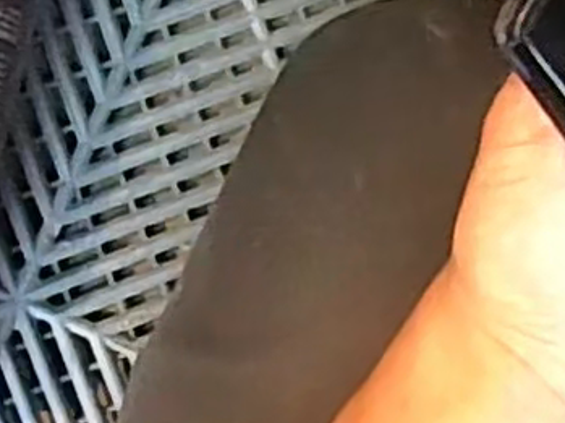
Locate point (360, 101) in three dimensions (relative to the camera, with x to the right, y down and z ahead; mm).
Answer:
(26, -37, 360)

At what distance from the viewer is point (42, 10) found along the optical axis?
17.12 inches

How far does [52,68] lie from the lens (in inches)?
17.31

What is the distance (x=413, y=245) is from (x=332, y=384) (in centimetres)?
5.1

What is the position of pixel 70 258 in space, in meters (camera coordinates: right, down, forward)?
(-0.091, 0.020, 0.448)

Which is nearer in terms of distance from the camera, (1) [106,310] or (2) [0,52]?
(2) [0,52]

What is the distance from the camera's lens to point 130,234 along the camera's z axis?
0.46m

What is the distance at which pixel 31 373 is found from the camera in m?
0.45

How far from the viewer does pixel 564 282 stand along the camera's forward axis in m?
0.30

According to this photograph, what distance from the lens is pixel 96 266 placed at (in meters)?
0.45

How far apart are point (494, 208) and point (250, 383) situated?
0.10 meters

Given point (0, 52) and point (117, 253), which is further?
point (117, 253)

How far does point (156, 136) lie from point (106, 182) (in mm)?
31

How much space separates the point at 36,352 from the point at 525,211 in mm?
236

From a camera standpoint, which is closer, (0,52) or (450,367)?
(450,367)

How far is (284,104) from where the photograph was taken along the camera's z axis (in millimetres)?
376

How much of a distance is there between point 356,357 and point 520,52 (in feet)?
0.37

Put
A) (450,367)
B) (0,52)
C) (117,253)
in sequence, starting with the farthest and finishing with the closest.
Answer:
(117,253)
(0,52)
(450,367)

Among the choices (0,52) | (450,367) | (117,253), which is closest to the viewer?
(450,367)

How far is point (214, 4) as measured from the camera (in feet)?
1.50

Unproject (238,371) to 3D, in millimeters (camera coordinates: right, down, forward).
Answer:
(-15, 53, 349)

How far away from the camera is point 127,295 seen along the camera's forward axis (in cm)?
45.8

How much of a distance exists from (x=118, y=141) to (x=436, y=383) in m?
0.20
